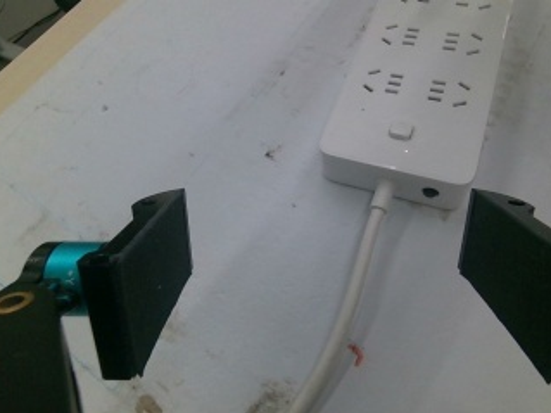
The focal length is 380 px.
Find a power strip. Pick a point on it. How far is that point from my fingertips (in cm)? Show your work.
Where the fingertips would meet: pixel (324, 232), depth ≈ 11.4 cm
Power strip: pixel (405, 130), depth ≈ 21.0 cm
Ahead = object depth - fingertip depth = 21.0 - 11.4 = 9.6 cm
Right of the fingertips ≈ 5.4 cm
Down from the fingertips ≈ -5.1 cm
Total distance = √(ahead² + right² + down²) = √(9.6² + 5.4² + (-5.1)²) = 12.1 cm
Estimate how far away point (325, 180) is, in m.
0.241
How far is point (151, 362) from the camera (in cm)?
20.7
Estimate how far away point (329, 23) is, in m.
0.307
